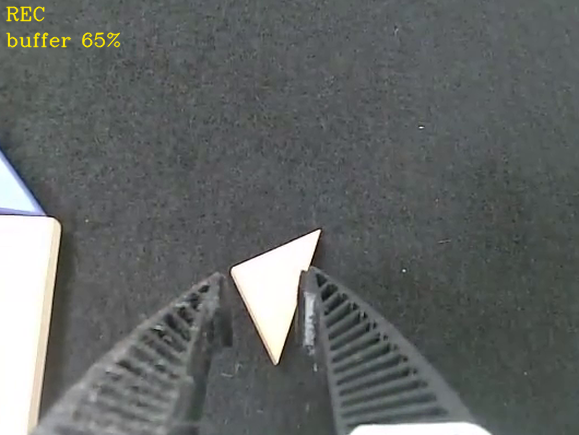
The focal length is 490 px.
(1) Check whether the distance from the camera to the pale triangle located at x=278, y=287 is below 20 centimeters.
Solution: Yes
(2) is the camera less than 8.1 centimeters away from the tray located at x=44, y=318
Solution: No
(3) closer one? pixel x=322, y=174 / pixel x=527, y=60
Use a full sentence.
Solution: In this photo, of pixel x=322, y=174 and pixel x=527, y=60, the one closer to the camera is pixel x=322, y=174.
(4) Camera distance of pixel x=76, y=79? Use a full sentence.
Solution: Pixel x=76, y=79 lies at roughly 18.6 centimeters from the camera.
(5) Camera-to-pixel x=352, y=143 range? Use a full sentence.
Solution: Along the camera's viewing axis, pixel x=352, y=143 is 19.5 centimeters out.
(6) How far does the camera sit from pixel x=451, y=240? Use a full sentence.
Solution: Looking through the camera, pixel x=451, y=240 is about 18.7 centimeters away.
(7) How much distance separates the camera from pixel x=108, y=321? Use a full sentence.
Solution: Pixel x=108, y=321 appears at a camera distance of 15.9 centimeters.
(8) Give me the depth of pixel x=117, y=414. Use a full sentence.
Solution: The depth of pixel x=117, y=414 is 8.3 centimeters.
